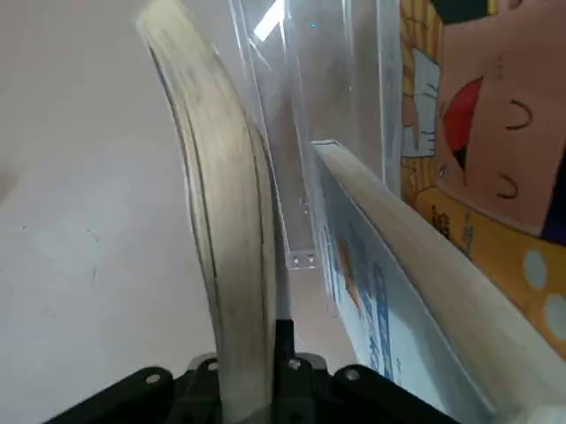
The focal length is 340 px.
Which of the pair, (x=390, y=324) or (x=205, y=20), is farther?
(x=205, y=20)

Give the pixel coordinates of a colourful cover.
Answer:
(469, 133)

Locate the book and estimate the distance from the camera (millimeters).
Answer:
[222,221], 91 millimeters

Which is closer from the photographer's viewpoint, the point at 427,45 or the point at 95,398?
the point at 95,398

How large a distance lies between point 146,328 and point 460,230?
1.770 ft

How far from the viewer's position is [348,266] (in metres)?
0.236

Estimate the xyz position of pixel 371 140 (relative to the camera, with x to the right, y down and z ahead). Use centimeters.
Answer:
(9.3, -7.7, 36.4)

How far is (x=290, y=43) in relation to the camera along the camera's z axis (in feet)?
1.071

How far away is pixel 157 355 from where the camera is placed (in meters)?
0.582

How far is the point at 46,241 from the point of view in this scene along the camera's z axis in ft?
1.570

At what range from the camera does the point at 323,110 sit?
35.4 centimetres

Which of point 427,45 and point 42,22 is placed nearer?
point 427,45

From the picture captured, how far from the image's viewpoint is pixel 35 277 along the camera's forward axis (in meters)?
0.516

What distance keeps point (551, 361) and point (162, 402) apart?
0.332ft

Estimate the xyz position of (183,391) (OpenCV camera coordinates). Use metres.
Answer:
(-0.029, 0.051, 0.098)

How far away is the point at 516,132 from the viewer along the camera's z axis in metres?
0.095

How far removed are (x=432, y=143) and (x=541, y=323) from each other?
3.06 inches

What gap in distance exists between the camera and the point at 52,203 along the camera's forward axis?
0.446 m

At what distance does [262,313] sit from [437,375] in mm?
72
